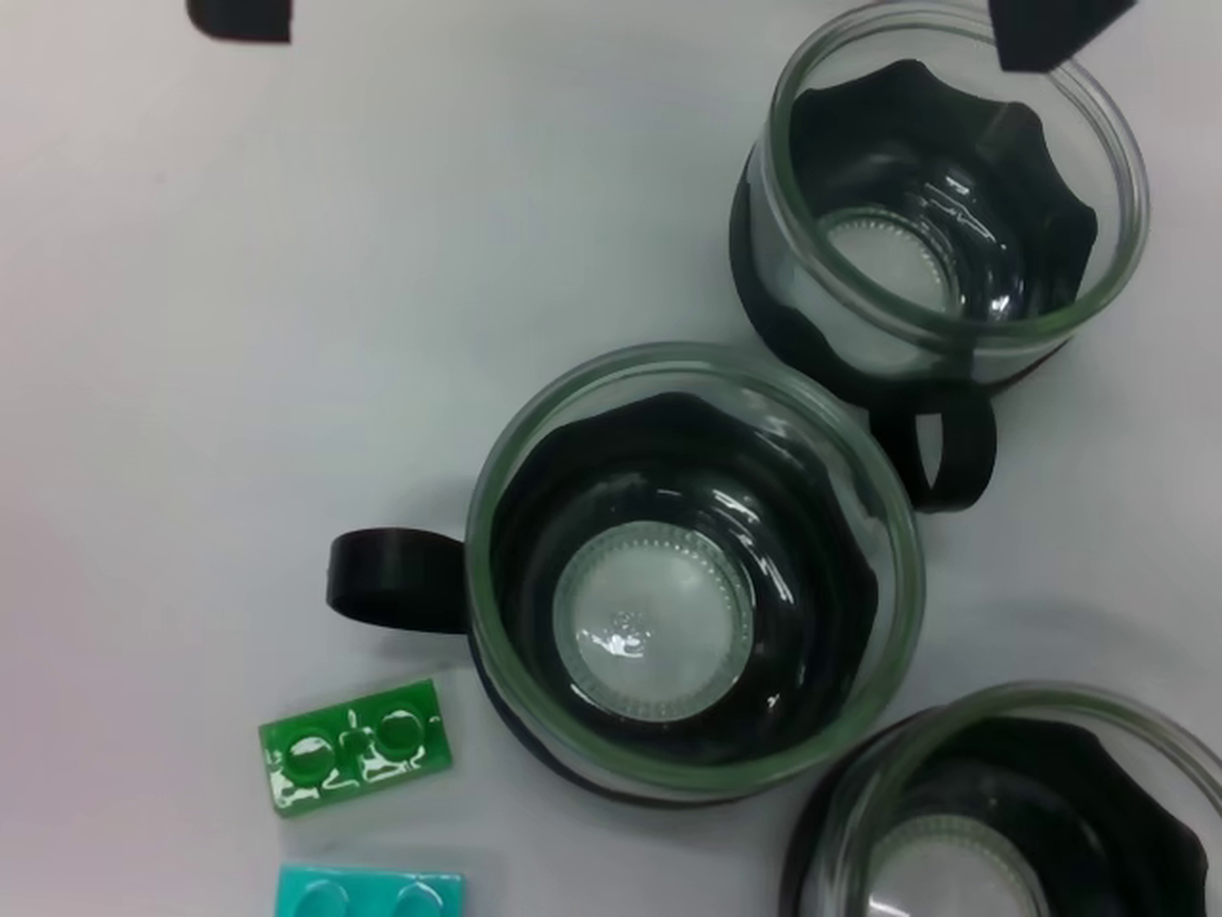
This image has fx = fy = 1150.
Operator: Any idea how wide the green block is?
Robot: About 1.6 cm.
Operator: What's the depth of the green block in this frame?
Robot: About 20.8 cm.
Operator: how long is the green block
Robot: About 3.1 cm.
